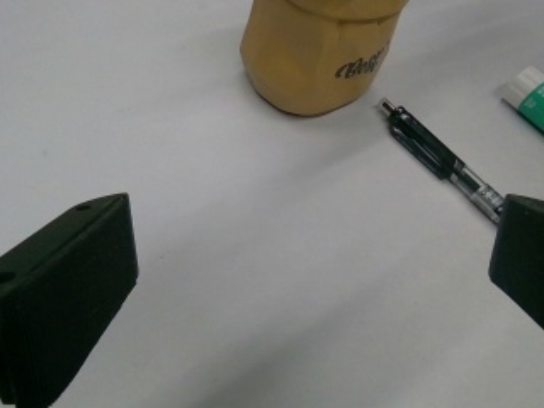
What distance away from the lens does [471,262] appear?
0.172 metres

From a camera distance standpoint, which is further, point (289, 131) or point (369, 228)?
point (289, 131)

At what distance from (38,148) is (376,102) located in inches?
7.31

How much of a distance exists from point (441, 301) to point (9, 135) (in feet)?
0.703

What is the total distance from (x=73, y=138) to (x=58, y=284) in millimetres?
140

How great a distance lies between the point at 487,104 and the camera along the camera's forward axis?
24.1 cm

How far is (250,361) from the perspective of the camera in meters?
0.137

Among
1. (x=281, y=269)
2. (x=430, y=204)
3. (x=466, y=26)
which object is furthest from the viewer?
(x=466, y=26)

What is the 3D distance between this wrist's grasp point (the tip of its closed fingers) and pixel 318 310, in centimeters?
5.2

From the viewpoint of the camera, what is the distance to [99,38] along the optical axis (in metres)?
0.228

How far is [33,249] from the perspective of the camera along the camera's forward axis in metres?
0.067

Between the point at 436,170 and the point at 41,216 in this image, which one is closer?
the point at 41,216

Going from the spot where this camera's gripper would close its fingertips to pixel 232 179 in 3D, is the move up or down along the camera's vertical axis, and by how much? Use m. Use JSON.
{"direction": "up", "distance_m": 0.020}

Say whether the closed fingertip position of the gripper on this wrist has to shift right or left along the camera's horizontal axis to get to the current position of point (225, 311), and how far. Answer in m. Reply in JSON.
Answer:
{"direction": "left", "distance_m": 0.033}

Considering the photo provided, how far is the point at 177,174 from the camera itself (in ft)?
0.588

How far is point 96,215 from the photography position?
0.260 ft

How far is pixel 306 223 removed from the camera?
17.3 cm

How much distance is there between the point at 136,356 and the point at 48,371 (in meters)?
0.076

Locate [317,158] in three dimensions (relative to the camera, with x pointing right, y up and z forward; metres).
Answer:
(0.024, 0.024, 0.196)

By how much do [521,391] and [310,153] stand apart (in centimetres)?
14.0

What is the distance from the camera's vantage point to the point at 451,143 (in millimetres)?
216

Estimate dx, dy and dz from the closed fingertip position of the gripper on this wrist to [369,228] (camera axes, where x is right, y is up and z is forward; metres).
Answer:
(0.032, -0.004, 0.062)

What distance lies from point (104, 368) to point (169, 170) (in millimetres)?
88

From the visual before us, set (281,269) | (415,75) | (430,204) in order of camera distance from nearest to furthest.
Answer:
(281,269) < (430,204) < (415,75)

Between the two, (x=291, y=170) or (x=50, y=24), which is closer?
(x=291, y=170)

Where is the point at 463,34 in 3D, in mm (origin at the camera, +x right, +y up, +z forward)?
(154, 136, 288)

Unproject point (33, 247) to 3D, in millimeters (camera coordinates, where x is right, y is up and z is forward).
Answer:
(-43, -8, 68)
